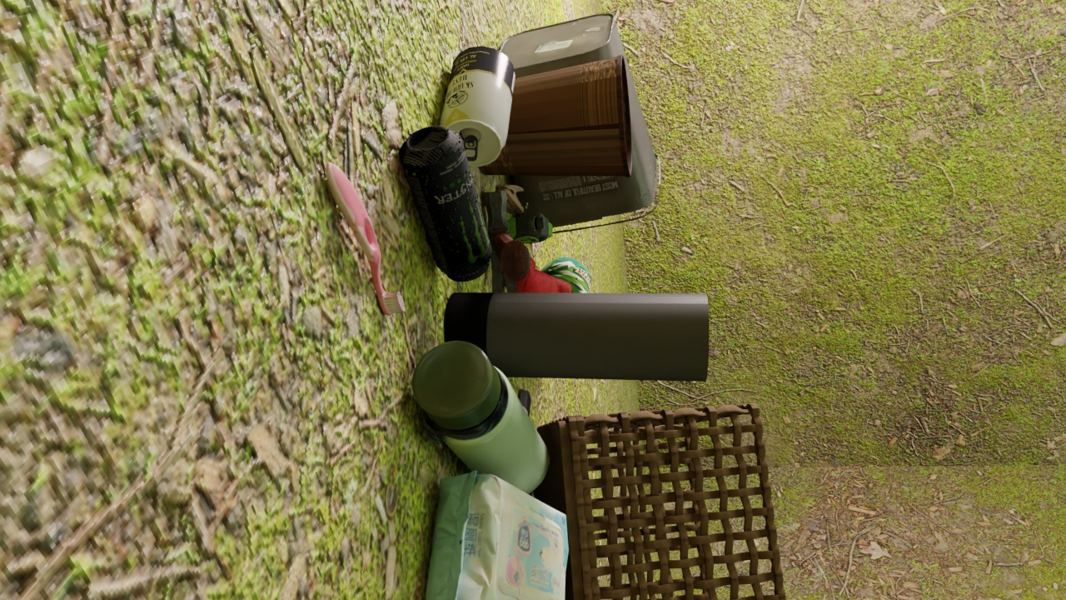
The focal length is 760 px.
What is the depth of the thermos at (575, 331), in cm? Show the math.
Edges: (443, 336), (708, 336)
Real span across the view ≈ 25.3 cm
Apparent span = 708 - 443 = 265 px
Depth = focal length · real span / apparent span = 760 · 25.3 / 265 = 72.6 cm
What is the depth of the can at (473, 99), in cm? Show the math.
Edges: (488, 47), (470, 165)
Real span across the view ≈ 11.6 cm
Apparent span = √((488 - 470)² + (165 - 47)²) = 119 px
Depth = focal length · real span / apparent span = 760 · 11.6 / 119 = 74.1 cm
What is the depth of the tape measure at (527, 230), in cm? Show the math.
Edges: (508, 228), (553, 228)
Real span across the view ≈ 5.7 cm
Apparent span = 553 - 508 = 45 px
Depth = focal length · real span / apparent span = 760 · 5.7 / 45 = 96.3 cm
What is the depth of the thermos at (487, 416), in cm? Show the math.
Edges: (422, 356), (543, 478)
Real span across the view ≈ 15.5 cm
Apparent span = √((543 - 422)² + (478 - 356)²) = 172 px
Depth = focal length · real span / apparent span = 760 · 15.5 / 172 = 68.5 cm
